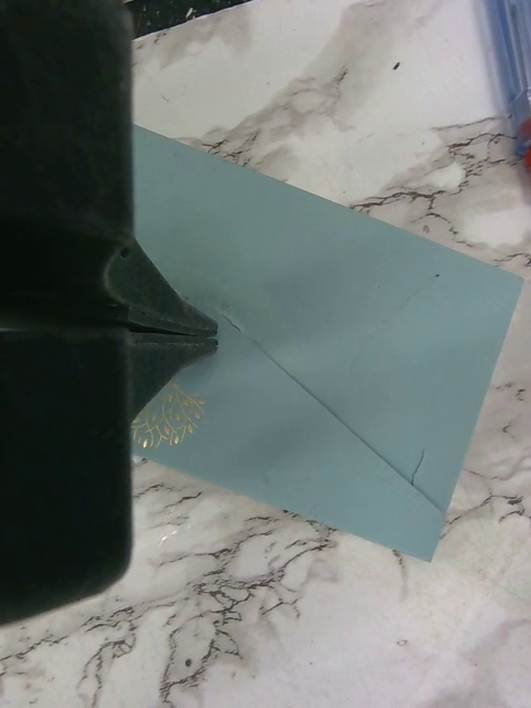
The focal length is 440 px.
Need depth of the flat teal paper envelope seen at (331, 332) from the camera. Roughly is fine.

~156 millimetres

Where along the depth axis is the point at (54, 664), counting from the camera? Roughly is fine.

~147 millimetres

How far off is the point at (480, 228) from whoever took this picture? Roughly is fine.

~162 millimetres

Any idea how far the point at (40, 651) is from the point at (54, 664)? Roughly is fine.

~7 millimetres

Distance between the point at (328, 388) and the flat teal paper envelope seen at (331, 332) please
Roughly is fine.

~20 millimetres

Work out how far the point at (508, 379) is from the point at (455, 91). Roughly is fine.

~112 millimetres

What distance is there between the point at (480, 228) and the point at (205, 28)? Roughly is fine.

~128 millimetres

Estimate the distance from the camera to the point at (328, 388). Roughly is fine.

~154 millimetres

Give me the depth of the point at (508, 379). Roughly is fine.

~160 millimetres

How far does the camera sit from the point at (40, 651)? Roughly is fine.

~147 millimetres

